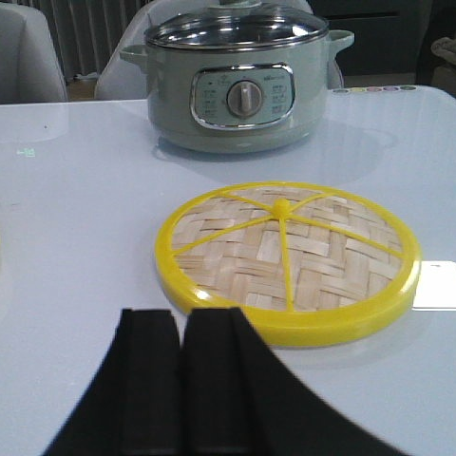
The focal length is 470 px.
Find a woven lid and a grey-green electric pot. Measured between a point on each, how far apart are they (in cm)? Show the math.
Woven lid: at (317, 263), depth ≈ 34.9 cm
Grey-green electric pot: at (235, 68), depth ≈ 52.2 cm
Offset in the image plane ≈ 20.3 cm
Depth offset = 52.2 − 34.9 = 17.3 cm
Total distance = √(offset in the image plane² + depth offset²) = √(20.3² + 17.3²) = 26.7 cm
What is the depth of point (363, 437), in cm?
6.7
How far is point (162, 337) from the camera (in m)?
0.100
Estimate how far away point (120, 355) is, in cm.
9.4
